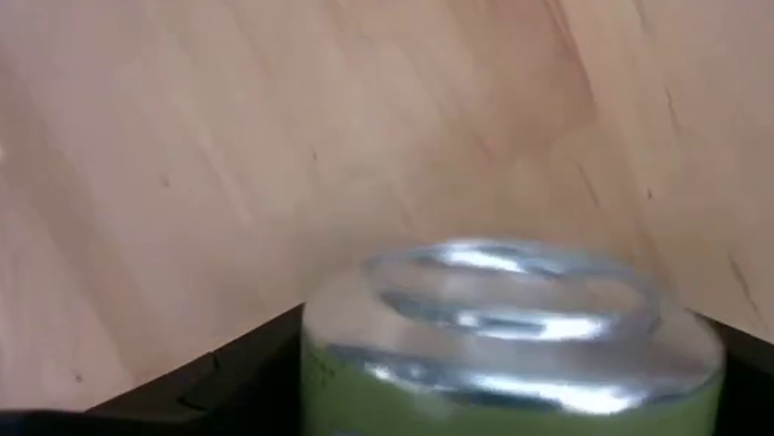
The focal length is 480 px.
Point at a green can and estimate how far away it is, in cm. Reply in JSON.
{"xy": [512, 370], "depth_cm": 6.8}
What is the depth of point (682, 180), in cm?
10.5
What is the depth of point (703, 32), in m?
0.101
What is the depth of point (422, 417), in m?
0.065
